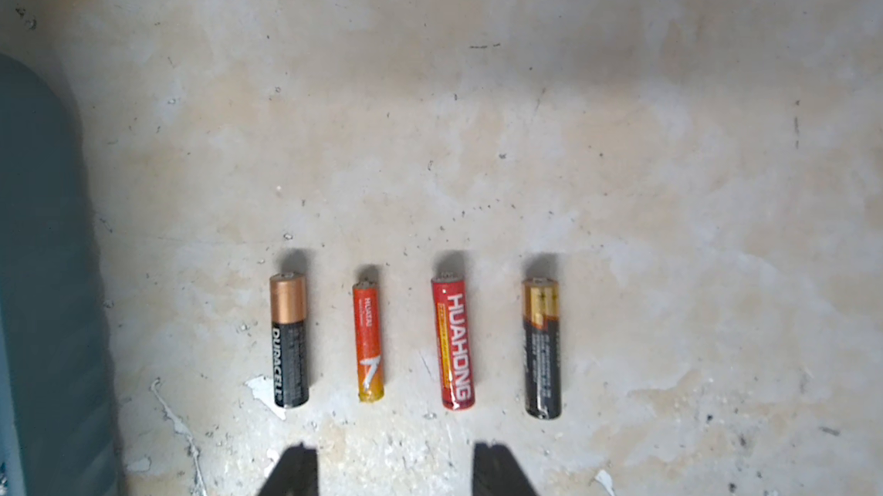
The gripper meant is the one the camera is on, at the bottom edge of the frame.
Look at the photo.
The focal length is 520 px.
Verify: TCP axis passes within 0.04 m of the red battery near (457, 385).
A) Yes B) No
B

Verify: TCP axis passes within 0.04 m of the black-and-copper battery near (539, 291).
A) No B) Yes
A

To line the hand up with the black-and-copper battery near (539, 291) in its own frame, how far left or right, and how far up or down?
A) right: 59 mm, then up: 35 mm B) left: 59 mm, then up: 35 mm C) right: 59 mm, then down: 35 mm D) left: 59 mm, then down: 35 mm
C

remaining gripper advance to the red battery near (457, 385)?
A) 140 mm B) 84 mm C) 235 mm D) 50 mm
B

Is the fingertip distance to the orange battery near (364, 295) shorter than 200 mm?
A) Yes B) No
A

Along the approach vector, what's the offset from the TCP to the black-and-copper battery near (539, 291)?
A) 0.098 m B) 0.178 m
A

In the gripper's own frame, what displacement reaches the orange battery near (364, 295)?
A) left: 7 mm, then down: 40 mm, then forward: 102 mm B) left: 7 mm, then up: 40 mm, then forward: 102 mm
A

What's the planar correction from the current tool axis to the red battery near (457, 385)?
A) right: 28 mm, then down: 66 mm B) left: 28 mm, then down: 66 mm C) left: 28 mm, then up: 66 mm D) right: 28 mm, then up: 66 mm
A

